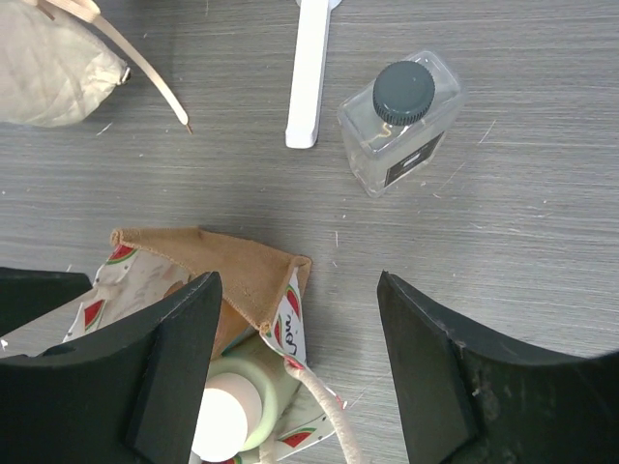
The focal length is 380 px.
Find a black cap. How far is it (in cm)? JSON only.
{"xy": [404, 84], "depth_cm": 21.9}
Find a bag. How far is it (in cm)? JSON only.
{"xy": [59, 72], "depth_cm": 34.7}
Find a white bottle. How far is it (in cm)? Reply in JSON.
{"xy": [250, 389], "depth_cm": 26.4}
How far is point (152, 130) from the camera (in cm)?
44.5
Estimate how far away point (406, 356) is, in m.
0.11
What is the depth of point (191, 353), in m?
0.11
